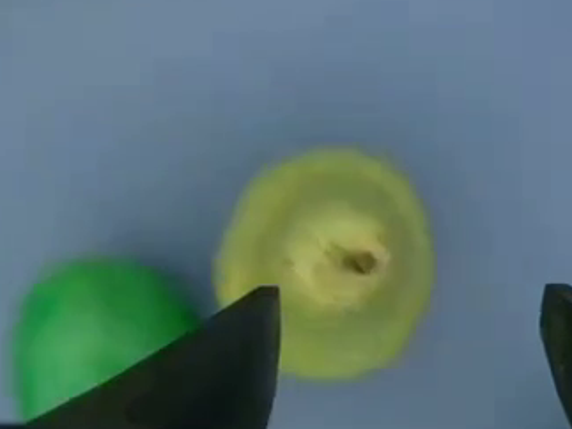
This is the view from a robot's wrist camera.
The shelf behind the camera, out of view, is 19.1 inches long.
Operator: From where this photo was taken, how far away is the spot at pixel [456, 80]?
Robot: Around 212 millimetres
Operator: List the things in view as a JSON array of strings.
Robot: ["yellow-green round object", "bright green rounded object", "black gripper fingers", "blue-grey surface"]
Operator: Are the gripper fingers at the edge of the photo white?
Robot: No, they're black.
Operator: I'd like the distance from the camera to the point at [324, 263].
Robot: Around 216 millimetres
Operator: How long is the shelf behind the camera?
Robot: 19.1 inches
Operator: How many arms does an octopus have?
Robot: An octopus has eight arms.
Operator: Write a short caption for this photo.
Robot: Rounded objects below a robot gripper
